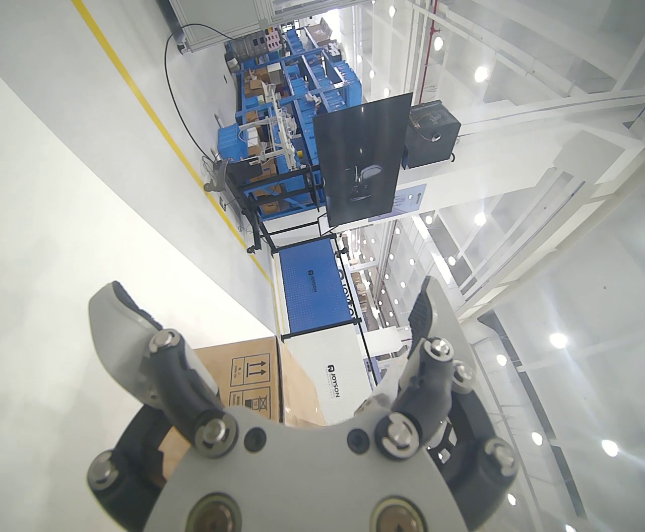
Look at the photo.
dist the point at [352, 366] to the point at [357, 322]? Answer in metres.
around 0.57 metres
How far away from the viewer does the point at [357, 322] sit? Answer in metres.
around 3.26 metres
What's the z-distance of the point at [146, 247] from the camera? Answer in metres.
around 0.33 metres
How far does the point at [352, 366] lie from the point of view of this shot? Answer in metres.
around 2.99 metres
